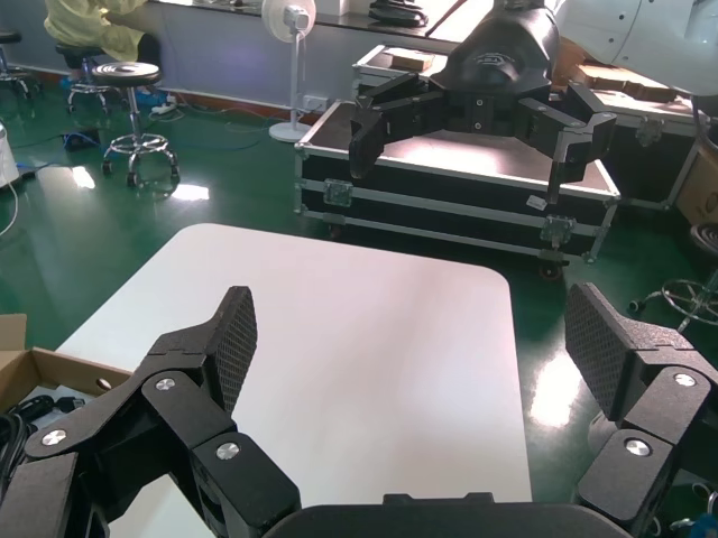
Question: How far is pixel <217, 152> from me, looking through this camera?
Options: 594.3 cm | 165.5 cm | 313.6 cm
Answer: 313.6 cm

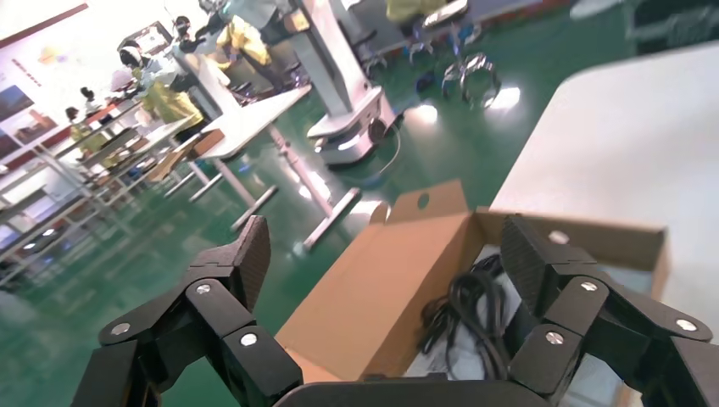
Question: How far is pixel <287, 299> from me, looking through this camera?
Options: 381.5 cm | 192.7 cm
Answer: 192.7 cm

